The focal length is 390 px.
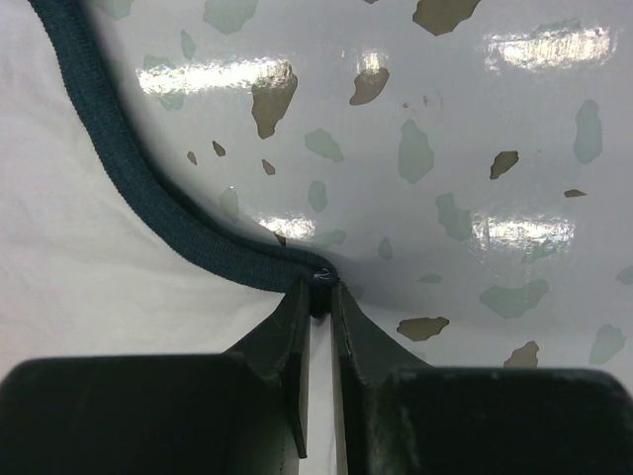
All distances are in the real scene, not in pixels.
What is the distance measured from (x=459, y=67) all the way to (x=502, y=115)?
1.9 cm

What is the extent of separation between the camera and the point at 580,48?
105 millimetres

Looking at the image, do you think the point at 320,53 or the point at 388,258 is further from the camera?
the point at 388,258

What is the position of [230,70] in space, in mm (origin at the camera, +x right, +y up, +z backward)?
(-31, 57, -128)

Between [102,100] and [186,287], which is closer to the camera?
[102,100]

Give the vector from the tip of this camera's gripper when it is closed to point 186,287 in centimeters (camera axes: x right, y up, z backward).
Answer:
(-5.8, -0.1, -1.8)

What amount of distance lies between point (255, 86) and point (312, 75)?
20 mm

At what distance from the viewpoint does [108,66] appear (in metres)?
0.137

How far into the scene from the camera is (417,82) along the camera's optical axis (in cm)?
11.7

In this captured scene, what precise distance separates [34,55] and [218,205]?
0.086 metres

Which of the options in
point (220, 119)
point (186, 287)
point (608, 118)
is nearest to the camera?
point (608, 118)

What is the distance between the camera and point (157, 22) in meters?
0.127

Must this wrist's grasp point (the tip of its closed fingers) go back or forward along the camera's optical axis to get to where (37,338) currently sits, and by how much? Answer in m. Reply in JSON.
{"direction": "forward", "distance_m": 0.057}

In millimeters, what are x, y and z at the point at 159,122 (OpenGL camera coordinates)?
(-60, 44, -141)

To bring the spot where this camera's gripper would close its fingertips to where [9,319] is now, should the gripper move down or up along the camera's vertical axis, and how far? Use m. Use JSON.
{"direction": "down", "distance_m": 0.022}

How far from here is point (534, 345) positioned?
143mm

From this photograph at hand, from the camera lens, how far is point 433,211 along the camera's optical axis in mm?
132

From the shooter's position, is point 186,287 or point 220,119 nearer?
point 220,119

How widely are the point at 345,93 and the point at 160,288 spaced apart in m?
0.115

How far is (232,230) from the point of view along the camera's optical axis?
0.152 m

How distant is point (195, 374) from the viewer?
0.033m

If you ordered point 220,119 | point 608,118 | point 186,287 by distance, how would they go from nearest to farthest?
point 608,118 → point 220,119 → point 186,287

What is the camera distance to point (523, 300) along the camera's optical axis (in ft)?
0.449

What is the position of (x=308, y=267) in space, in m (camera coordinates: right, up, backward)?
(-0.006, -0.009, -0.149)

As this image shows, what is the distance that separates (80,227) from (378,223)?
5.09 inches

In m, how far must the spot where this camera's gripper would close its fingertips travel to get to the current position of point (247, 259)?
0.030
